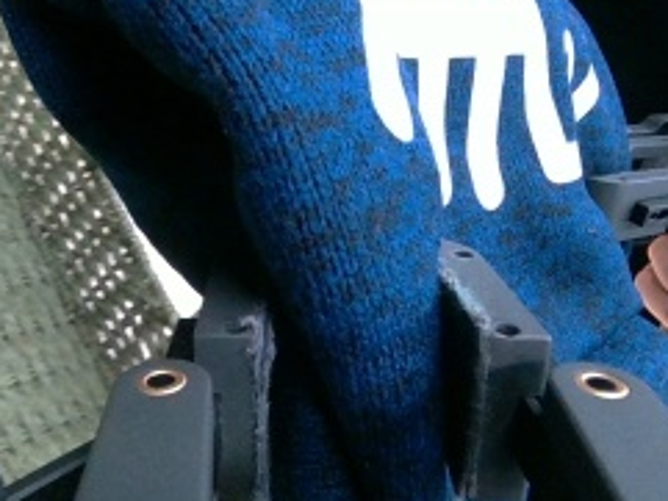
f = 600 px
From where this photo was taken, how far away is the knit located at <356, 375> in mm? 83 mm
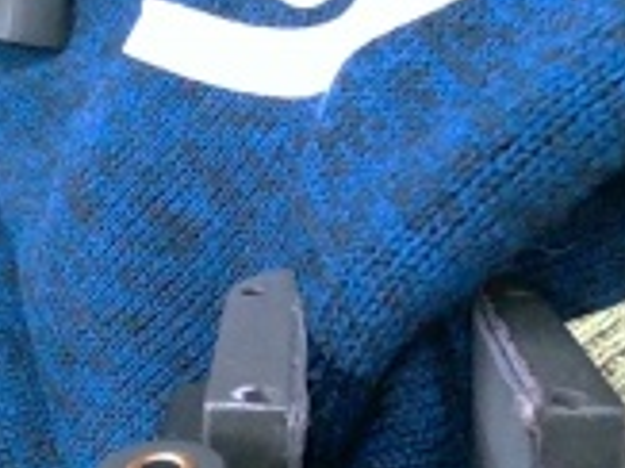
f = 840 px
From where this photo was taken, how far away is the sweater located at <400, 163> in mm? 88 mm
